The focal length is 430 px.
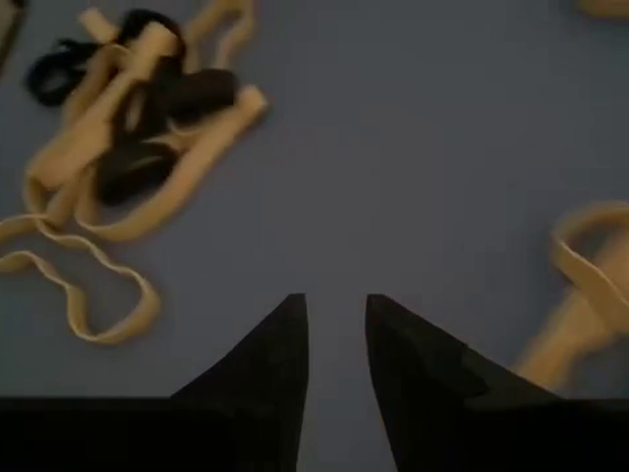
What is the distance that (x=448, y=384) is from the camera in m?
0.062

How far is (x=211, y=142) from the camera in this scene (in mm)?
293

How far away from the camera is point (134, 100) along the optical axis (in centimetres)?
30.4

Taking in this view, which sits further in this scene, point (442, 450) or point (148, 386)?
point (148, 386)

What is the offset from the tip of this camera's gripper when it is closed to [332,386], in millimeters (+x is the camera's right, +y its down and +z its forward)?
(2, 58, 110)

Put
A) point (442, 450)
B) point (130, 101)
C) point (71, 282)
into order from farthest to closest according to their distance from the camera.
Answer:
point (130, 101) → point (71, 282) → point (442, 450)

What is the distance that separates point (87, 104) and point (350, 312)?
26.7 cm

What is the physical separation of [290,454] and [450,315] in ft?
0.556

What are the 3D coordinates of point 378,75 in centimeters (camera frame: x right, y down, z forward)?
(4.5, -11.5, 30.7)

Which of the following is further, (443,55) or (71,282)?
(443,55)

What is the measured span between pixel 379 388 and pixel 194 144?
0.816 ft

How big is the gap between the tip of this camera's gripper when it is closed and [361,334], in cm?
12.5

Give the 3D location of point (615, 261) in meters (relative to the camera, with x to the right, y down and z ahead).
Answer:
(0.146, 0.012, 0.210)

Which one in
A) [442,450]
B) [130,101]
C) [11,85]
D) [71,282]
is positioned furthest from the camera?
[11,85]

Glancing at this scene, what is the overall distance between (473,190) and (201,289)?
17.3 centimetres

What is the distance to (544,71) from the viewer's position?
28.3 cm

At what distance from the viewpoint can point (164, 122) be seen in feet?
1.002

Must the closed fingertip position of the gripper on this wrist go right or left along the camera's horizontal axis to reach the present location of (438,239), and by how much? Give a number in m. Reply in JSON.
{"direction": "right", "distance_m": 0.063}

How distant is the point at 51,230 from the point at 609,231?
342 millimetres

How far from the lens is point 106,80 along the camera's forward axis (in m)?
0.341

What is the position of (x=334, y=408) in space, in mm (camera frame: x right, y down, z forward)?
(10, 87, 214)

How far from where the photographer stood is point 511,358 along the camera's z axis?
0.691 ft

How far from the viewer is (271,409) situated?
0.179 ft

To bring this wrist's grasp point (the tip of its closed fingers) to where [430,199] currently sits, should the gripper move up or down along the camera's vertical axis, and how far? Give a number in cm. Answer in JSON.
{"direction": "up", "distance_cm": 4.1}

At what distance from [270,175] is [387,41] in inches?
5.45

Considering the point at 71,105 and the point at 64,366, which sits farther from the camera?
the point at 71,105

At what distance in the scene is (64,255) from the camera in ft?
0.933
